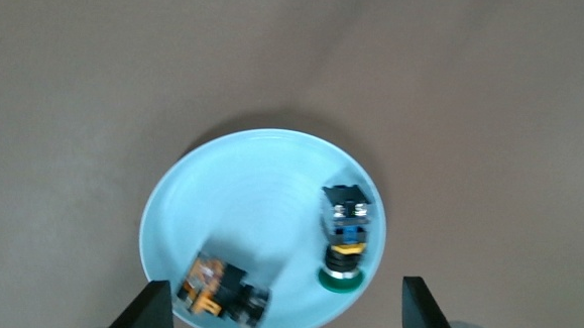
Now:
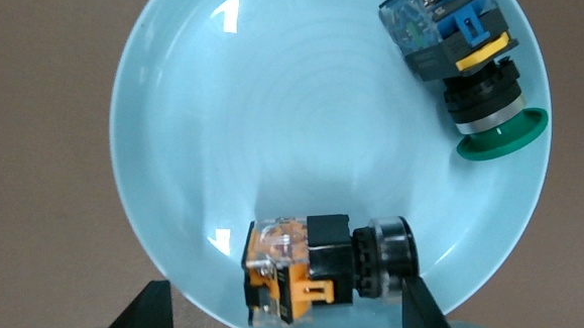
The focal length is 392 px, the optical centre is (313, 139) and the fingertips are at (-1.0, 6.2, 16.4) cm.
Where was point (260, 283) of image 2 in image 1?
[187, 289]
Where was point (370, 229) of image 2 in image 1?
[251, 288]
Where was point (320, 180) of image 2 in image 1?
[243, 245]
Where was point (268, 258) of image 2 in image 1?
[197, 281]
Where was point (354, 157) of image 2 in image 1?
[265, 245]
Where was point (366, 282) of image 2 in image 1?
[237, 314]
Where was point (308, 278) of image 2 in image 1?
[213, 300]
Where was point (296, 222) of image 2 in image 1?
[220, 264]
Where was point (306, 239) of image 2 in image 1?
[220, 278]
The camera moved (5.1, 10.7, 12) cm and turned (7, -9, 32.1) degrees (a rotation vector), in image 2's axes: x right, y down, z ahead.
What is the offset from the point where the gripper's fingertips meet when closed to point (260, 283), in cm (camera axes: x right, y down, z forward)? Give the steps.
In image 1: (187, 289)
Lens distortion: small
With the camera's turn undone = (187, 289) rotated by (-7, 9, -32.1) degrees = (358, 371)
Shift in x = 358 - 260 = 98 px
Pixels from centre = 358 - 313 = 45 px
Depth = (focal length * move right - pixels from centre * move ahead) / shift = (392 * 5.1 - 45 * 12) / 98 = (1999.2 - 540) / 98 = 1459.2 / 98 = 14.9 cm
Right of the camera = (x - centre x) * depth / focal length = (260 - 313) * 14.9 / 392 = -2.0 cm
Down from the camera = (y - centre y) * depth / focal length = (283 - 139) * 14.9 / 392 = 5.5 cm
From the fingertips = (right, down, depth) - fingertips = (-2.0, 5.5, 14.9) - (-1.0, 6.2, 16.4) = (-1.0, -0.7, -1.5) cm
Between the fingers? yes
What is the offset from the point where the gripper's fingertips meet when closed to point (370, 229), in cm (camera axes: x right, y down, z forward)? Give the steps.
In image 1: (251, 288)
Lens distortion: small
With the camera's turn undone = (251, 288) rotated by (-7, 9, -32.1) degrees = (416, 338)
Shift in y = 338 - 229 = 109 px
Pixels from centre = 338 - 139 = 199 px
Depth = (focal length * move down - pixels from centre * move ahead) / shift = (392 * 10.7 - 199 * 12) / 109 = (4194.4 - 2388) / 109 = 1806.4 / 109 = 16.6 cm
Right of the camera = (x - centre x) * depth / focal length = (370 - 313) * 16.6 / 392 = 2.4 cm
Down from the camera = (y - centre y) * depth / focal length = (229 - 139) * 16.6 / 392 = 3.8 cm
From the fingertips = (right, down, depth) - fingertips = (2.4, 3.8, 16.6) - (-1.0, 6.2, 16.4) = (3.4, -2.4, 0.2) cm
Between the fingers? no
